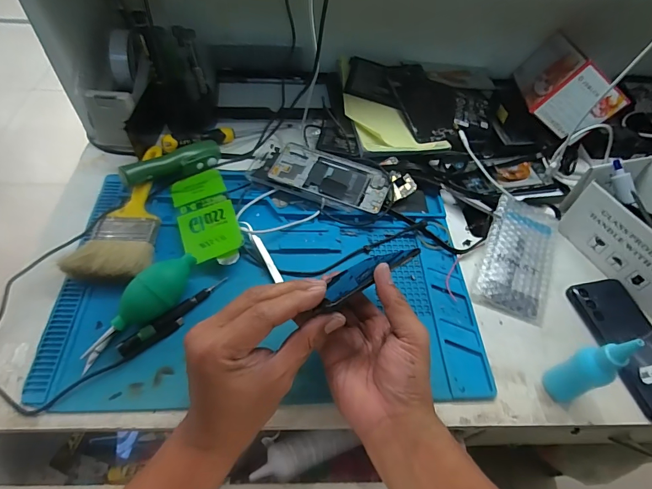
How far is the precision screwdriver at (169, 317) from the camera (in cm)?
42.2
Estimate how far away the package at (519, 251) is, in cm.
50.7
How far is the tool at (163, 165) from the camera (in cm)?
53.5
